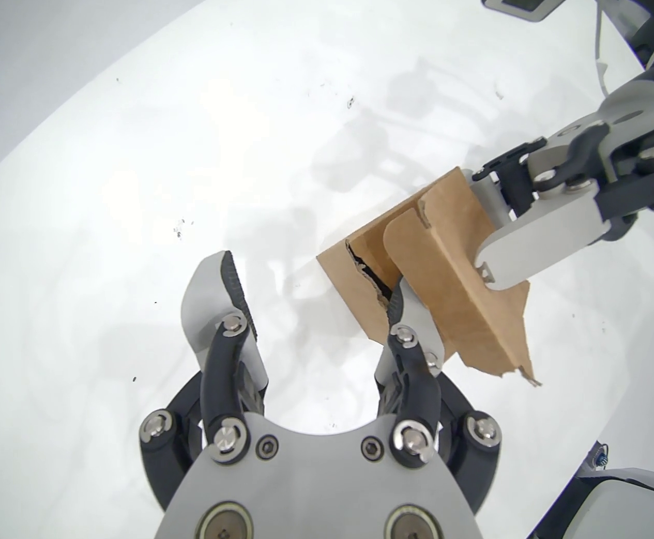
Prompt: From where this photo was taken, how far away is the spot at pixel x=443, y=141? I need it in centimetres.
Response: 22.9 cm

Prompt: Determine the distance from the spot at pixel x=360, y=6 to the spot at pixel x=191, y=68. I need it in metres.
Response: 0.166 m

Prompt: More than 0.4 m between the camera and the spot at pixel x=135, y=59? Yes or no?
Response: No

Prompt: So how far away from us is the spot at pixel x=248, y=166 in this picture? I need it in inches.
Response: 7.6 in

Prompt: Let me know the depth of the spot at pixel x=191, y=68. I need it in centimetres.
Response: 18.7 cm

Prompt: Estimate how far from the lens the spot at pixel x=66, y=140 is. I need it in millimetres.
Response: 165 mm

